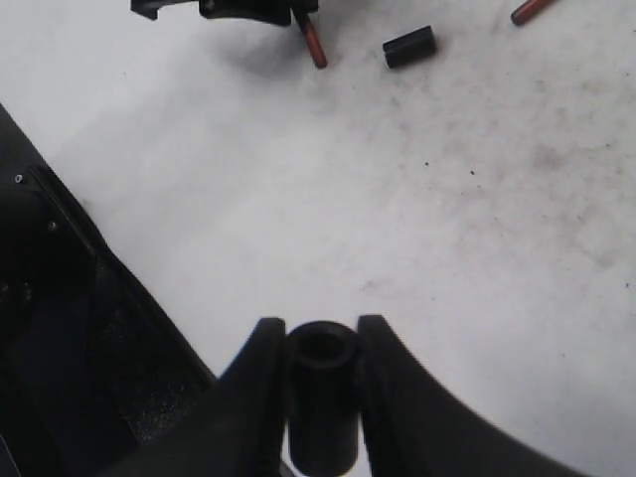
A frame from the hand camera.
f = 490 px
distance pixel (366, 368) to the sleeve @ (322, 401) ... 13 mm
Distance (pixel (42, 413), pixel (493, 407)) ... 347 mm
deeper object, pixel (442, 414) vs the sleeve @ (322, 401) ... the sleeve @ (322, 401)
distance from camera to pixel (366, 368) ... 101 mm
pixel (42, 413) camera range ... 397 mm
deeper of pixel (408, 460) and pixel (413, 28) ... pixel (413, 28)
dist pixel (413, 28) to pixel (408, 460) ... 324 mm
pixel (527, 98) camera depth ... 299 mm
